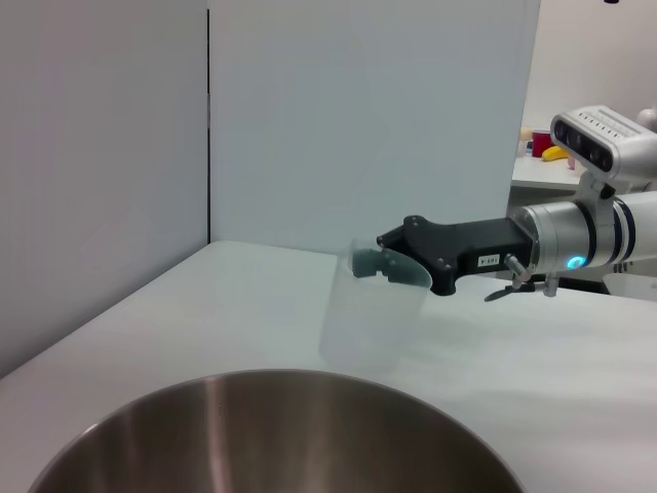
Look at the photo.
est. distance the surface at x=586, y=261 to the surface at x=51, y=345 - 0.472 m
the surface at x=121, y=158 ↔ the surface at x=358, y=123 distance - 0.298 m
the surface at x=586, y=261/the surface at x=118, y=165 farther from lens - The surface at x=118, y=165
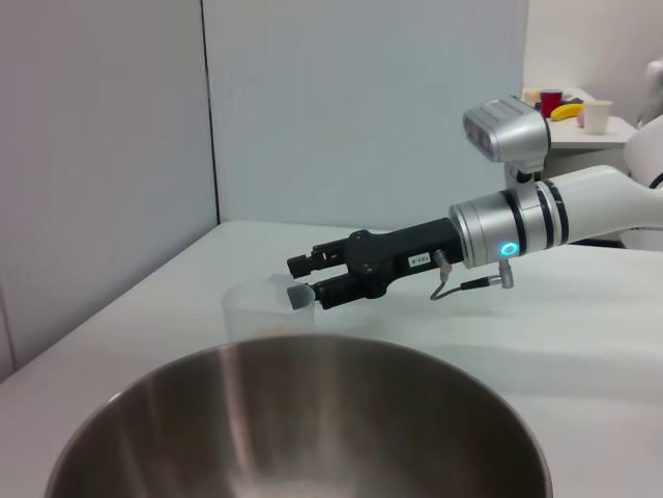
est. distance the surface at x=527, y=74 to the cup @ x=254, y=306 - 2.301 m
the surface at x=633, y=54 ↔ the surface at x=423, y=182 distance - 1.975 m
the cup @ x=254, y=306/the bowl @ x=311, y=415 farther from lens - The cup
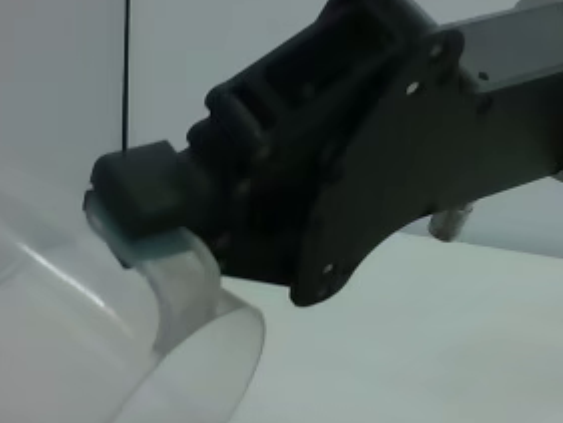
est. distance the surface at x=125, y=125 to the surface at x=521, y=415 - 0.398 m
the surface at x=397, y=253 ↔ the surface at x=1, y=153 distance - 0.269 m
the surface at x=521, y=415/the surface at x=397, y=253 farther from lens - The surface at x=397, y=253
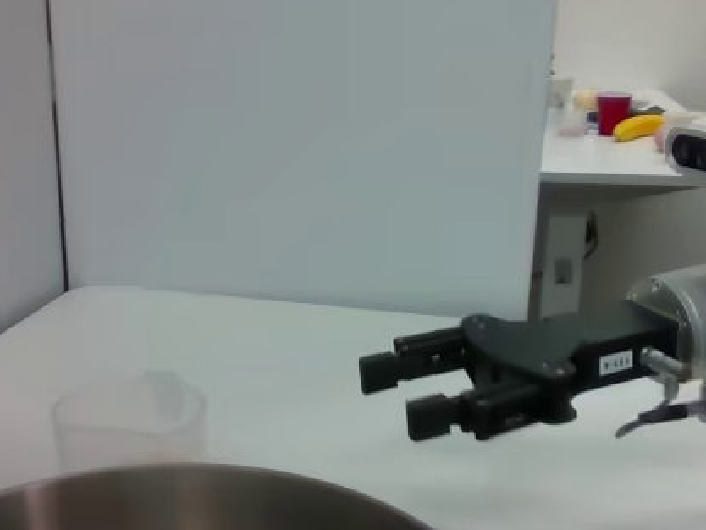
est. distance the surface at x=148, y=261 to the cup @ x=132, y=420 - 0.405 m
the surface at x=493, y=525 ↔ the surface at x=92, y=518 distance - 0.230 m
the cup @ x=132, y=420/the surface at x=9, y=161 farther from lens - The surface at x=9, y=161
